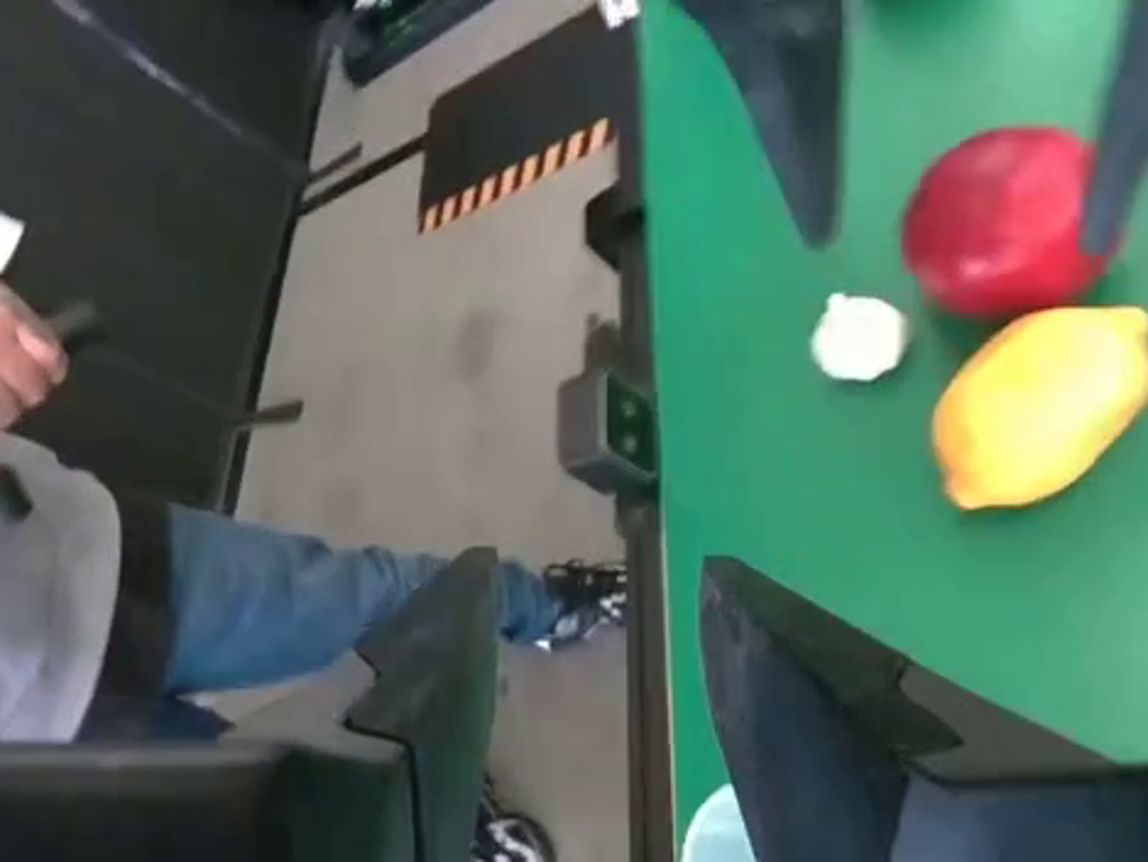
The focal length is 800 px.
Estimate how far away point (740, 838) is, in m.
0.227
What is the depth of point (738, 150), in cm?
41.9
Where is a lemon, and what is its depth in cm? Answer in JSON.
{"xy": [1048, 393], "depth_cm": 24.8}
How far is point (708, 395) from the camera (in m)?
0.376
